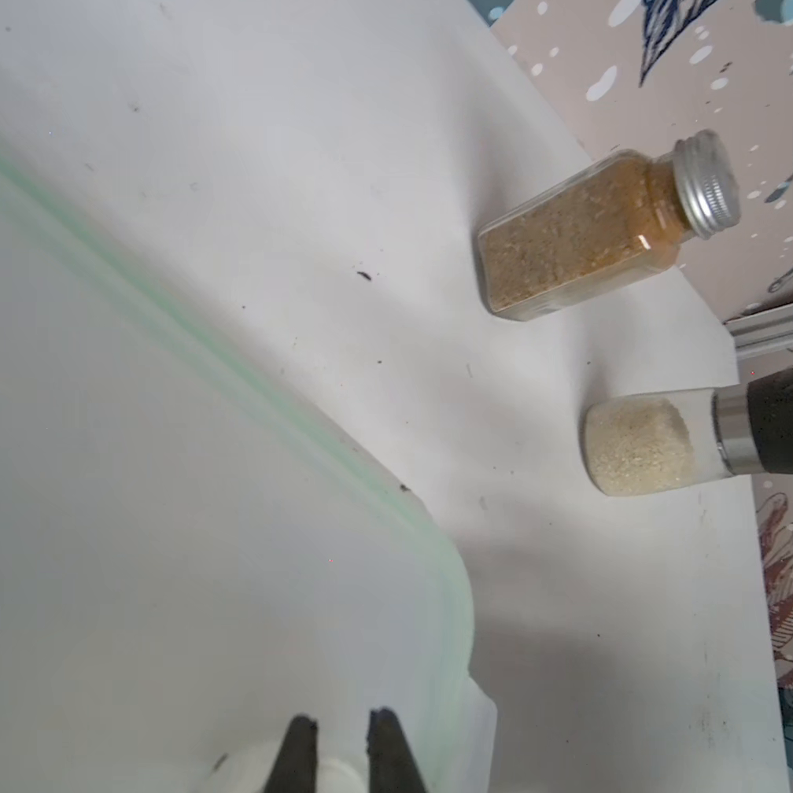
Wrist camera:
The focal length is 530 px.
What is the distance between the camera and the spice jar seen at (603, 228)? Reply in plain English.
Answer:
Estimated at 25 cm.
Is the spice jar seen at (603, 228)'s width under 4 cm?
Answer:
No.
